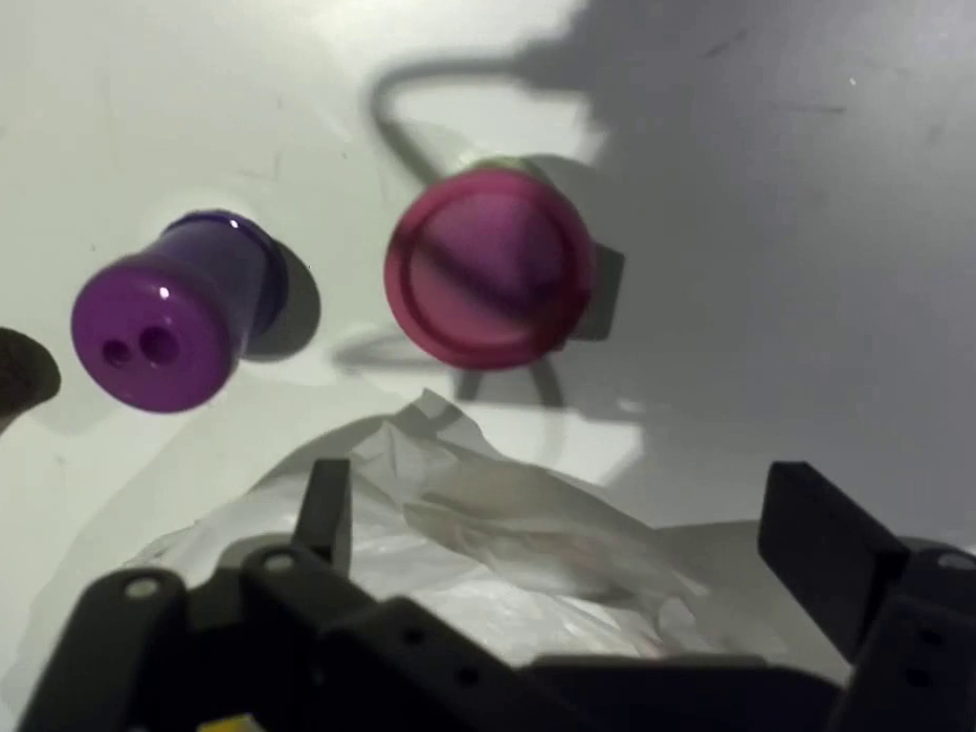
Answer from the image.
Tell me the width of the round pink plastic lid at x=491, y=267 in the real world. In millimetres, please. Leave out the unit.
51
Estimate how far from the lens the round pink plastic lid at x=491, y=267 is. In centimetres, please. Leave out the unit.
18.8
